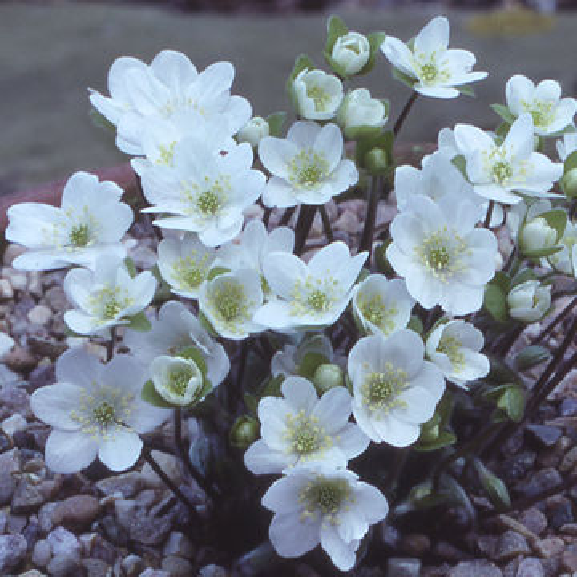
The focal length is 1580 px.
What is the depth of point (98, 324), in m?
0.325
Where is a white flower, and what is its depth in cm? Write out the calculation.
Position in the image: (167, 96)
Endpoints: (90, 100), (244, 98)
Apparent size = √((244 - 90)² + (100 - 98)²) = 154 px
Real size ≈ 3.5 cm
Depth = focal length × real size / apparent size = 1580 × 3.5 / 154 = 35.9 cm
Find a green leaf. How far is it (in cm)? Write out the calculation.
Position in the image: (492, 486)
Endpoints: (475, 459), (508, 508)
Apparent size = √((508 - 475)² + (508 - 459)²) = 59 px
Real size ≈ 1.4 cm
Depth = focal length × real size / apparent size = 1580 × 1.4 / 59 = 37.5 cm
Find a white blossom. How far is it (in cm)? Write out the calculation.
Position in the image: (95, 412)
Endpoints: (48, 467), (137, 361)
Apparent size = √((137 - 48)² + (467 - 361)²) = 138 px
Real size ≈ 2.9 cm
Depth = focal length × real size / apparent size = 1580 × 2.9 / 138 = 33.2 cm
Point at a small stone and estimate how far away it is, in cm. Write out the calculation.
Position in the image: (76, 512)
Endpoints: (52, 518), (100, 505)
Apparent size = √((100 - 52)² + (518 - 505)²) = 50 px
Real size ≈ 1.2 cm
Depth = focal length × real size / apparent size = 1580 × 1.2 / 50 = 37.9 cm
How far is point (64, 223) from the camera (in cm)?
34.3
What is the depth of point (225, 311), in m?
0.330
